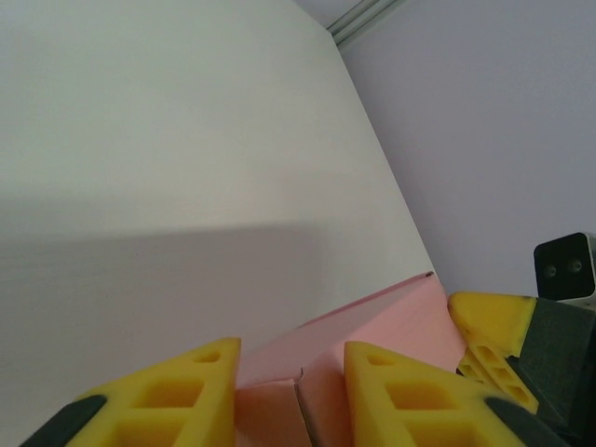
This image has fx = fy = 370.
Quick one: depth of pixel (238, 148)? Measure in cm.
That's 28.2 cm.
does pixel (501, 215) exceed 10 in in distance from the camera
Yep
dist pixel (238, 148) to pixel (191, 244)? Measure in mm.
Somewhere around 103 mm.
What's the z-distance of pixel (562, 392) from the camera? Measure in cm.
Close to 17.1 cm.
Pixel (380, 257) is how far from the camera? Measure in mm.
Around 420 mm.
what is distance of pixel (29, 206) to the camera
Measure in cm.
Close to 14.9 cm.
